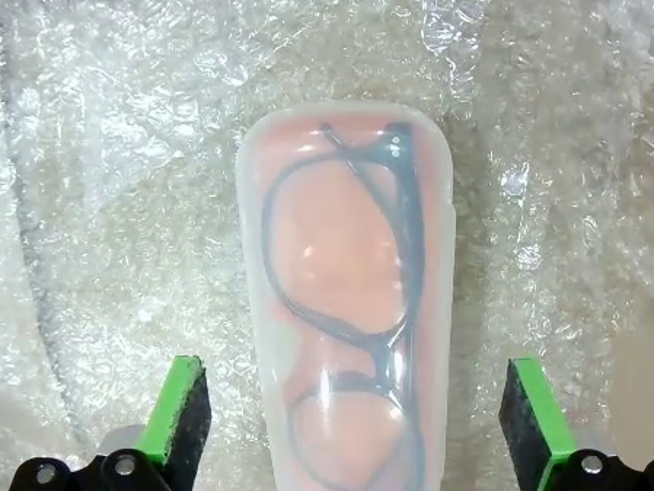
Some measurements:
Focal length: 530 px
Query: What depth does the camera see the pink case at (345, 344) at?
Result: 0.168 meters.
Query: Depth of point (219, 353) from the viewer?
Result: 0.196 meters.
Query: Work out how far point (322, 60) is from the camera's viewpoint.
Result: 0.157 meters.
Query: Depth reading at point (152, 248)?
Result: 0.185 meters.
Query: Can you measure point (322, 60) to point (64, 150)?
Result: 0.101 meters.
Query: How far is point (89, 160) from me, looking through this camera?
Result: 0.177 meters.
